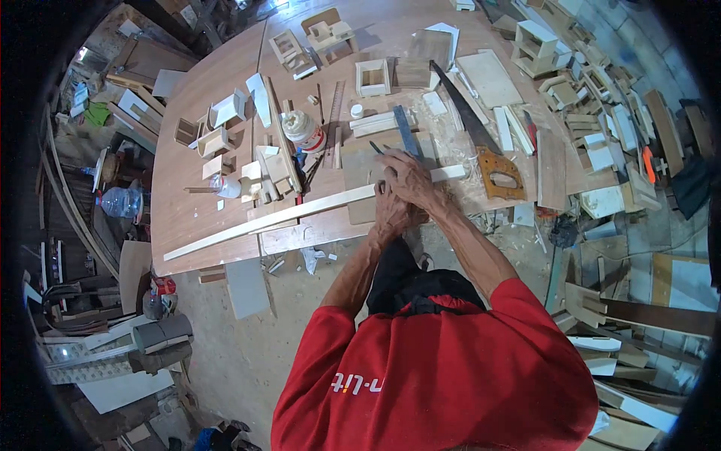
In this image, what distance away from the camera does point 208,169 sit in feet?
2.06

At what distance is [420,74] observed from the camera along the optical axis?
1.814 ft

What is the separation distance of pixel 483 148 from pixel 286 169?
53.0 cm

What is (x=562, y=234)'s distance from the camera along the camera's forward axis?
3.733 ft

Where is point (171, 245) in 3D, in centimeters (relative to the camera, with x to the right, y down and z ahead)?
(-93.7, 5.4, 76.4)

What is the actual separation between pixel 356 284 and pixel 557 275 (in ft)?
4.82

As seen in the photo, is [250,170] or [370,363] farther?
[250,170]

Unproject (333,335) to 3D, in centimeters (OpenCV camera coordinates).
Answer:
(-6.1, 15.6, 32.8)

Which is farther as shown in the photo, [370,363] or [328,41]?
[328,41]

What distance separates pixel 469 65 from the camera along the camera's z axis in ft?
1.75

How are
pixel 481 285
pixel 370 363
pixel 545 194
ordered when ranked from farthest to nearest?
pixel 545 194
pixel 481 285
pixel 370 363

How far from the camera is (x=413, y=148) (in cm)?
53.3

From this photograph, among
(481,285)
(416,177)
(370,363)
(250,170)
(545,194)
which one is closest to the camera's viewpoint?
(370,363)

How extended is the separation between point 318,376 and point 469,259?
0.29 metres

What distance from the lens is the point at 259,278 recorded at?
4.584 ft

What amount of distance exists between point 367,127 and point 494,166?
1.140 ft

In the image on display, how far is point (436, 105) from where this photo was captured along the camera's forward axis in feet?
1.81

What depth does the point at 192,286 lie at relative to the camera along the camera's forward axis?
1.54 meters

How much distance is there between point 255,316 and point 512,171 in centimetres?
176.8

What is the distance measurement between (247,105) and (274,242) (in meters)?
0.54

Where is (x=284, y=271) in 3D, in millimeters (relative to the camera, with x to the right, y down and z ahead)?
(-586, 251, 1445)

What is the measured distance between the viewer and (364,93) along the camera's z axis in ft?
1.89

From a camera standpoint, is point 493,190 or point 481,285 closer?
point 481,285
